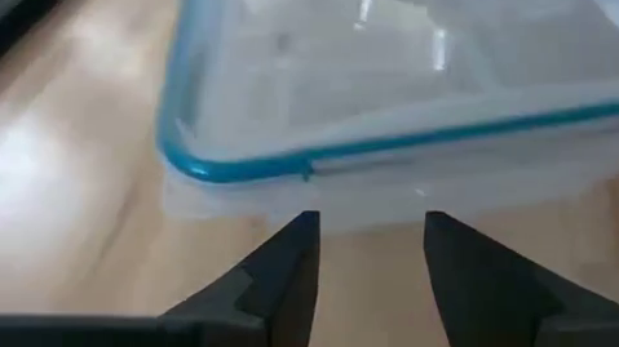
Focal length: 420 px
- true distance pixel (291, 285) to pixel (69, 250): 16.2cm
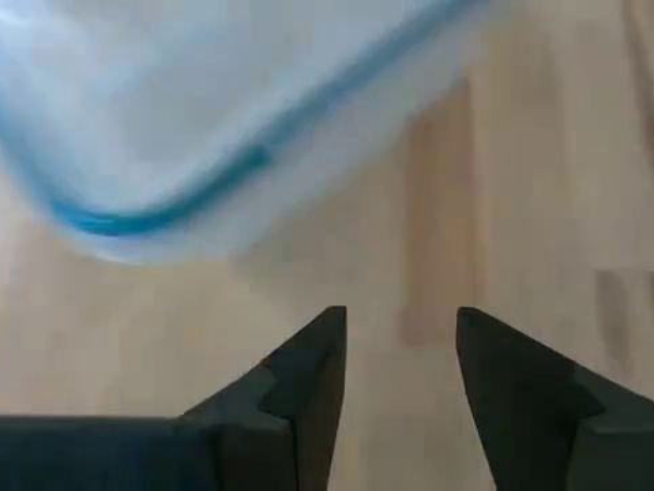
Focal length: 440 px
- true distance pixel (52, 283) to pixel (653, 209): 24.8cm
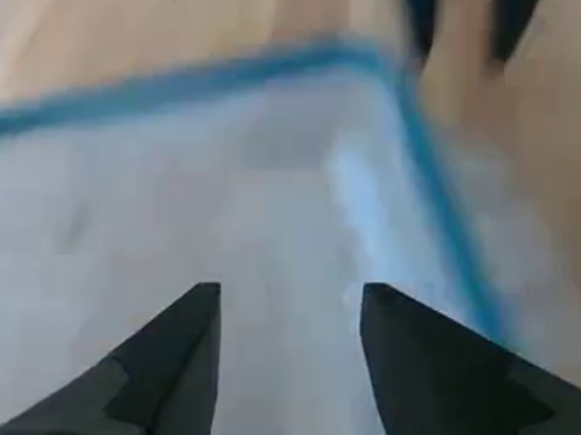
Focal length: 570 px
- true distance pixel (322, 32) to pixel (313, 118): 6.4cm
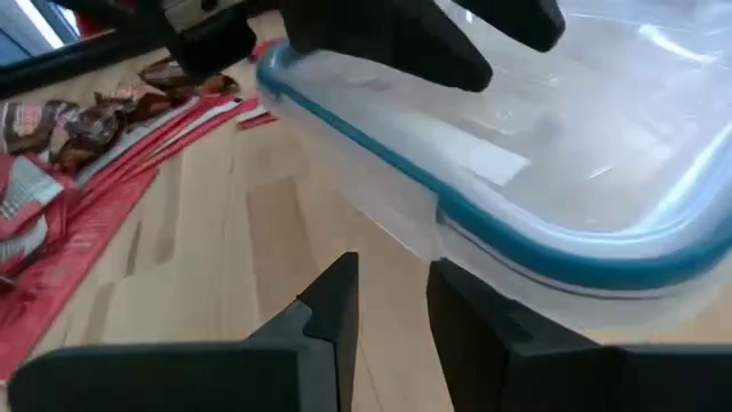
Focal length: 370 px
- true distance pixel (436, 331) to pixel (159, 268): 16.8cm
